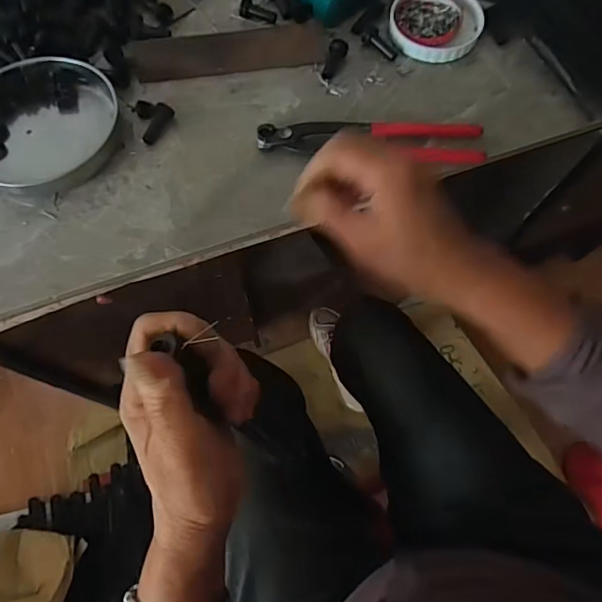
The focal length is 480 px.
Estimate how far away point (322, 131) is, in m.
0.409
